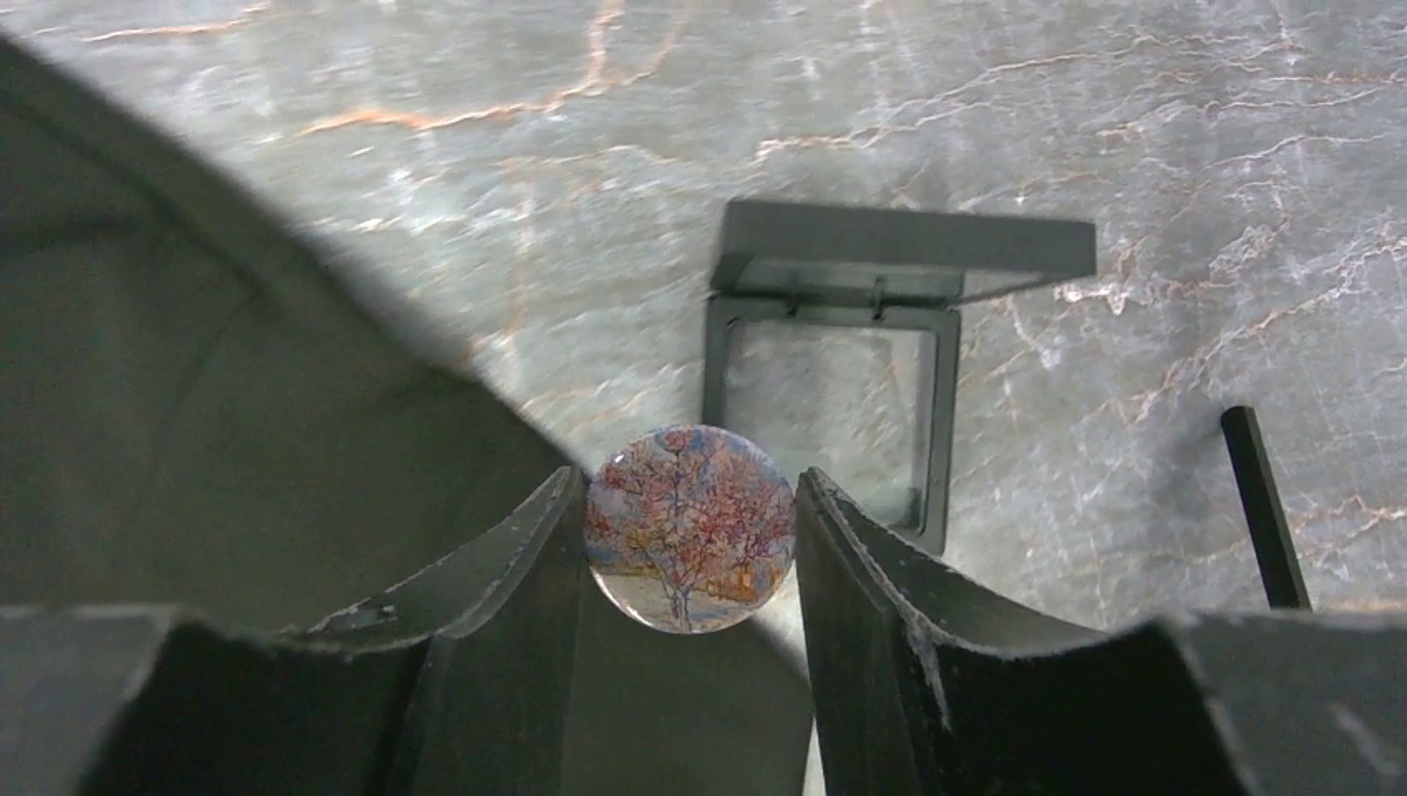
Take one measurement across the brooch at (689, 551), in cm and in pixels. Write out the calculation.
Real size ~ 4.3 cm
Edges: (689, 427), (689, 634)
Size in pixels = 634 - 427 = 207 px
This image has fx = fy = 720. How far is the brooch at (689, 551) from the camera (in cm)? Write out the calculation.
Depth = focal length * real size / size in pixels = 720 * 4.3 / 207 = 15.0 cm
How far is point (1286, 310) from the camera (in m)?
0.21
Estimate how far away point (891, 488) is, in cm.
20.2
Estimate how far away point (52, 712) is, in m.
0.03
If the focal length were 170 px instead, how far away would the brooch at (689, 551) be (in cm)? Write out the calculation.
Depth = focal length * real size / size in pixels = 170 * 4.3 / 207 = 3.5 cm
